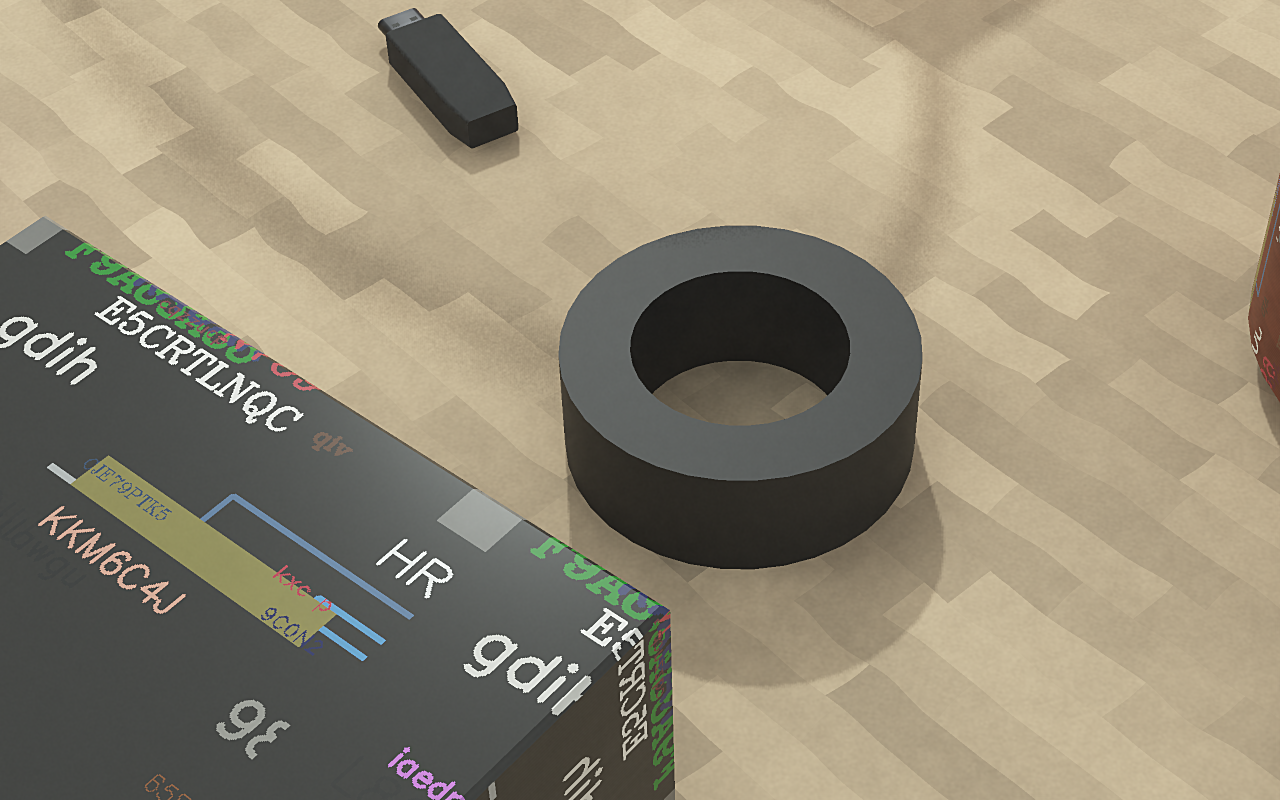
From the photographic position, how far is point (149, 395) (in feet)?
0.820

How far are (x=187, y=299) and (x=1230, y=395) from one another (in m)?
0.166

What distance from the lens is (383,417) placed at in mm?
335

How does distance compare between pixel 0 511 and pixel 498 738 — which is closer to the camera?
pixel 498 738

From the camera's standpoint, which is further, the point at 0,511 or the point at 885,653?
the point at 885,653

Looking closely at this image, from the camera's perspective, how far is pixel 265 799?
0.211 metres

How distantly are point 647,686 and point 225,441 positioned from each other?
0.182 feet

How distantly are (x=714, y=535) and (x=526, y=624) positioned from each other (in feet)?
0.280

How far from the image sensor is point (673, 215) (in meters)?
0.366

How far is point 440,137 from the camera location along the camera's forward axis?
0.382 m

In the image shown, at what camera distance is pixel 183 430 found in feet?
0.807

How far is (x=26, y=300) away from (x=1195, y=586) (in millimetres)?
163

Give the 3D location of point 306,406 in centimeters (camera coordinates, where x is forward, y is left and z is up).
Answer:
(24.8, 3.8, -0.1)

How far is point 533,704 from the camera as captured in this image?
0.716ft

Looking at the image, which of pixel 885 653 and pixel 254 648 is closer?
pixel 254 648

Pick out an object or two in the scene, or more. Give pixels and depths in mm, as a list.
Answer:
- plug (449, 77): 382 mm

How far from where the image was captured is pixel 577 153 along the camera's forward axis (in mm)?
378

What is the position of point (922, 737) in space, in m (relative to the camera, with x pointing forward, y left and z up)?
(0.291, -0.038, -0.045)
